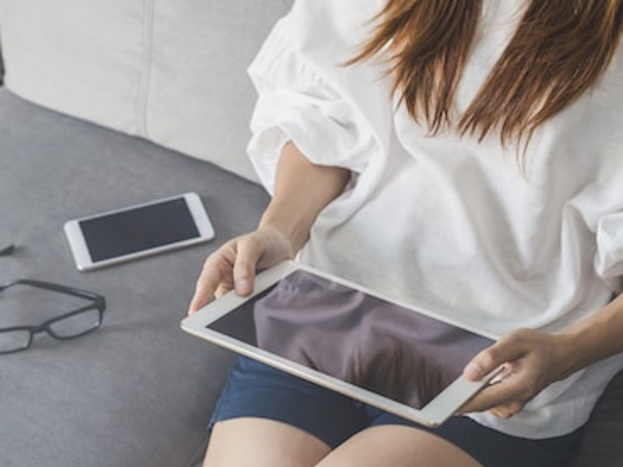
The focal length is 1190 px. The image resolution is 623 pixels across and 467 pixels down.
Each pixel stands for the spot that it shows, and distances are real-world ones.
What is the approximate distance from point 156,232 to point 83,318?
0.58 feet

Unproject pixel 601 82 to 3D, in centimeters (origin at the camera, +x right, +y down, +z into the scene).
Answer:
(30, -16, 121)

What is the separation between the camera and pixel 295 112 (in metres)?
1.39

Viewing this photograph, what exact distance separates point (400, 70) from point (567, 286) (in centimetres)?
30

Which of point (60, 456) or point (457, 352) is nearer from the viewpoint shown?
point (457, 352)

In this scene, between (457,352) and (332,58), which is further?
(332,58)

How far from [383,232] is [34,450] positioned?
463 millimetres

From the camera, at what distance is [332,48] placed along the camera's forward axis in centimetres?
137

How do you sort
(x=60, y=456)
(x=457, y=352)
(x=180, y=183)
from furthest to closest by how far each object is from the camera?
(x=180, y=183), (x=60, y=456), (x=457, y=352)

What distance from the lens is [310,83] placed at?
4.57 feet

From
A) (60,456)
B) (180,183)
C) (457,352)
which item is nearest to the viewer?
(457,352)

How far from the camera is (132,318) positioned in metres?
1.51

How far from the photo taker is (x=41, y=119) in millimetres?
1835

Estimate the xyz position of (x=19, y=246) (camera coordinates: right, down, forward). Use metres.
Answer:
(-0.39, 0.02, 1.62)

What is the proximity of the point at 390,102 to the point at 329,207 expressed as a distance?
0.49 ft

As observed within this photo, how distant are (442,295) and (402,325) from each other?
0.17m

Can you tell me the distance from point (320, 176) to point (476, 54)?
0.25 metres

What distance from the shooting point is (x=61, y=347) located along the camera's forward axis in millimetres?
1474

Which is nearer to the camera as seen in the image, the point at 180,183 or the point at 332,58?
the point at 332,58

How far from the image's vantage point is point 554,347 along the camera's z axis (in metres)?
1.14

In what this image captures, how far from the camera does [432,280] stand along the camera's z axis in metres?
1.33

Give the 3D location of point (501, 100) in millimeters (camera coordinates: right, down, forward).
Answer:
(199, -139, 1231)

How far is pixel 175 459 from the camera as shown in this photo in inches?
54.4
